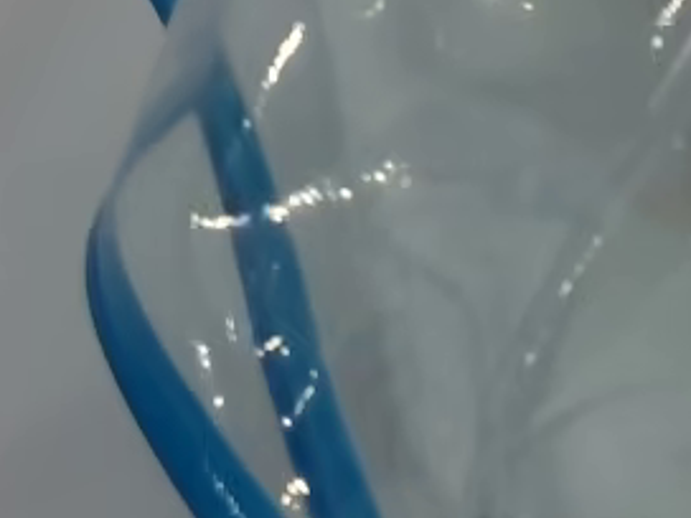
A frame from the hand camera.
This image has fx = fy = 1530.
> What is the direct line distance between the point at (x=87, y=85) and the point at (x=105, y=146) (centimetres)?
Straight line: 3.6 cm.
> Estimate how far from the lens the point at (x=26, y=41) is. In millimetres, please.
809 mm.
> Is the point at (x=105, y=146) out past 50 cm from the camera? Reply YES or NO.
YES
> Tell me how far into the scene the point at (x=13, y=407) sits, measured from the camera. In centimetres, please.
Estimated at 91.2 cm.
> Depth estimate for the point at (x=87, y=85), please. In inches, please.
Maybe 32.4 in.
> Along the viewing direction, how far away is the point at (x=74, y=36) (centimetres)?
I'd say 81.1 cm.
